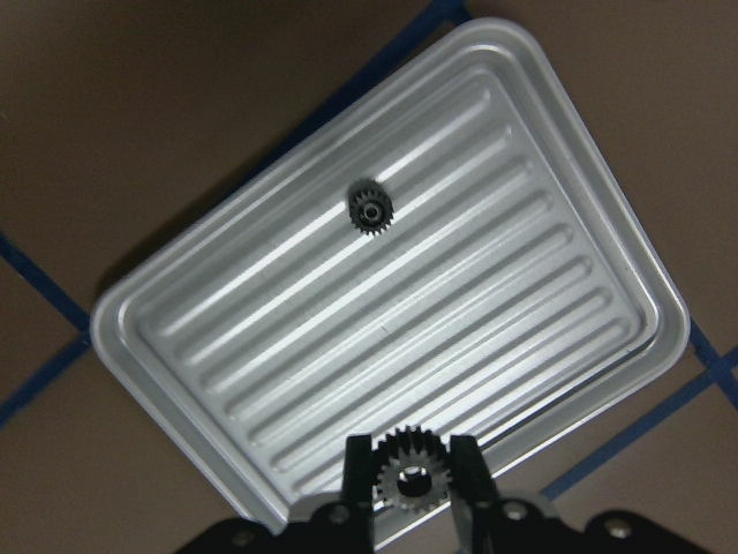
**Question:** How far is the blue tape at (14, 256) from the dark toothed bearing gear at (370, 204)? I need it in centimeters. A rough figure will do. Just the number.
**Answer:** 19

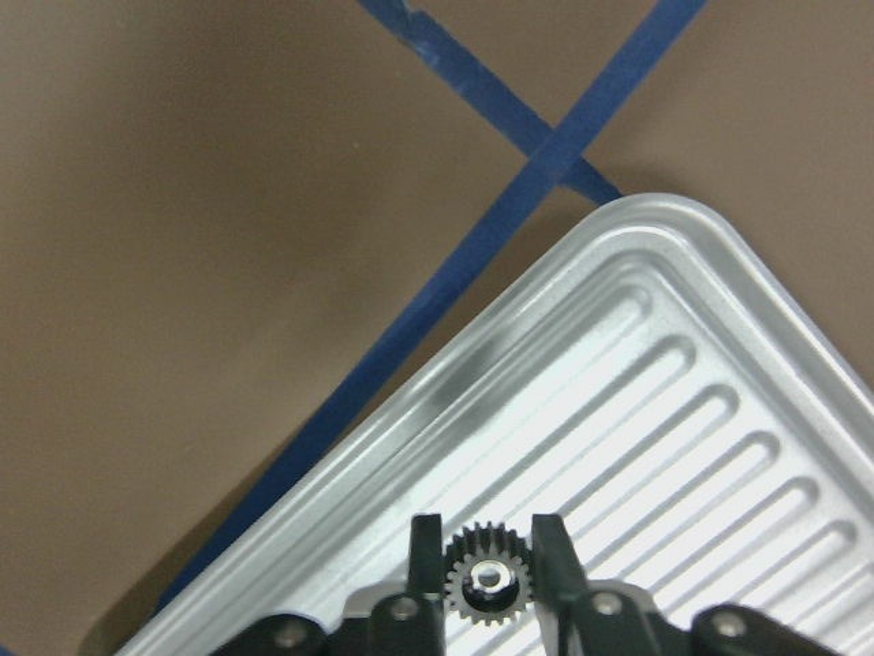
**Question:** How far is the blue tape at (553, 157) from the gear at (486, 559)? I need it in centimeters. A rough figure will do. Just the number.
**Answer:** 11

